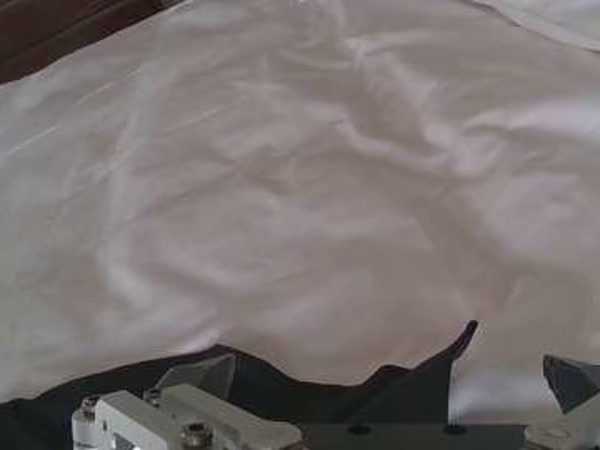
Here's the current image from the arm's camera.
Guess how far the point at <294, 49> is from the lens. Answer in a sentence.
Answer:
Seen from the camera, the point at <294, 49> lies at a depth of 80.1 centimetres.
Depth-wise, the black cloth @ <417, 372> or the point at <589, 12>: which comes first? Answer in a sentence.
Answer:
Of the black cloth @ <417, 372> and the point at <589, 12>, the lower depth value goes to the black cloth @ <417, 372>.
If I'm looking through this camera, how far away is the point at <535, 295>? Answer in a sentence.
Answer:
The distance from the camera to the point at <535, 295> is 34.3 centimetres.
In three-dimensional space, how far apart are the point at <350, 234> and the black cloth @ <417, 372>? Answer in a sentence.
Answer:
A straight line from the point at <350, 234> to the black cloth @ <417, 372> would be 16.3 centimetres long.
